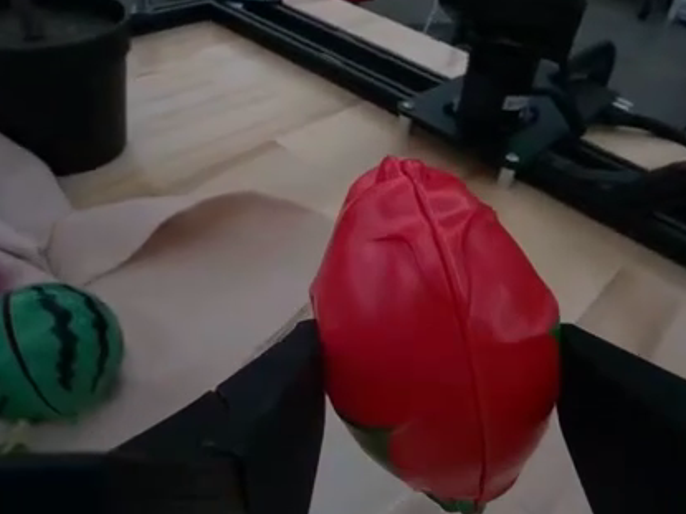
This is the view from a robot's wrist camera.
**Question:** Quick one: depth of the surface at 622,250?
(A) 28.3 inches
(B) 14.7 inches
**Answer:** B

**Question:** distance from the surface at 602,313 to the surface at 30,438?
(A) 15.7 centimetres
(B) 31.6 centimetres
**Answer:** B

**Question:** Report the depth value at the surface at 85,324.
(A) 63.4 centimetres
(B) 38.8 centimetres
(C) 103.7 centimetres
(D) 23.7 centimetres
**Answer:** D

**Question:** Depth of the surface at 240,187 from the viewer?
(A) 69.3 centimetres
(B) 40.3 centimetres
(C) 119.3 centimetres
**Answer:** B

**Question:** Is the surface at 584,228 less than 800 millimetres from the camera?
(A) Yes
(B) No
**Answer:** A

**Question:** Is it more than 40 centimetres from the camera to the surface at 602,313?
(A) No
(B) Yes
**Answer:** A

